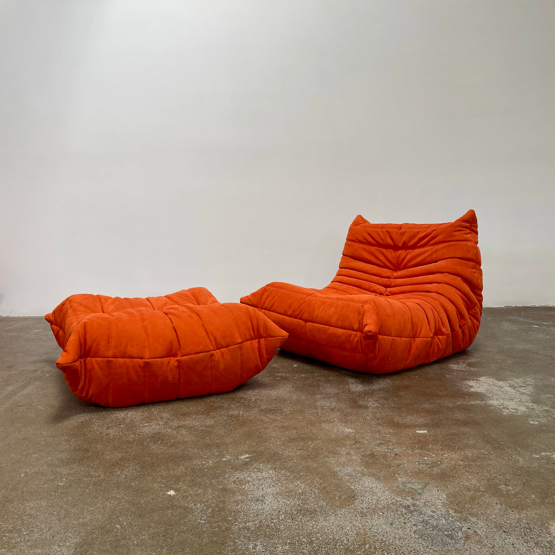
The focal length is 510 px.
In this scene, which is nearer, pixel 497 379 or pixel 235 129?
pixel 497 379

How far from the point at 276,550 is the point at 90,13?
4.05 meters

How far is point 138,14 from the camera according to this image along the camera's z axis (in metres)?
3.90

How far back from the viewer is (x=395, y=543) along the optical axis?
1.04 metres

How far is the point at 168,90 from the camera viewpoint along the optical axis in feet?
13.0

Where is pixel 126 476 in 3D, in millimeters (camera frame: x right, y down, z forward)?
(-395, 518, 1329)

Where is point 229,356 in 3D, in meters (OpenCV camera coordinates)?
(-0.18, 0.30, 1.91)

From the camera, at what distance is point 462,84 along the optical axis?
4.04 metres

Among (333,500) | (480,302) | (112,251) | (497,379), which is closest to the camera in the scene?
(333,500)

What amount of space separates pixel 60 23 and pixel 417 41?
274 cm

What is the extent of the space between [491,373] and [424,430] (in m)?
0.79

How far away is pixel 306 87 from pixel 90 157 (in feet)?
5.79

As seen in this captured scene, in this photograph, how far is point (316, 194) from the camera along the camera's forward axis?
4.05 metres

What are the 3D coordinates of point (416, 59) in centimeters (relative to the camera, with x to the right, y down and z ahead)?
(110, -172, 403)

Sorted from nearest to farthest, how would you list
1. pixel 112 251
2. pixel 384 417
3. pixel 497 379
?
pixel 384 417
pixel 497 379
pixel 112 251

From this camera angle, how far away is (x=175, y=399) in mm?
1903

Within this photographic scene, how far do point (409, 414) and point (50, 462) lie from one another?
45.2 inches

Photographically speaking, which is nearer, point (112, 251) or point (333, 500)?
point (333, 500)

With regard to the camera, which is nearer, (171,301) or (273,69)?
(171,301)

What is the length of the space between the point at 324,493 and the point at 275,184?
307cm

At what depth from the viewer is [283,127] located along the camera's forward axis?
4.02 m

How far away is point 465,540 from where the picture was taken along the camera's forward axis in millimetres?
1054

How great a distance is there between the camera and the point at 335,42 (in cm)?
402
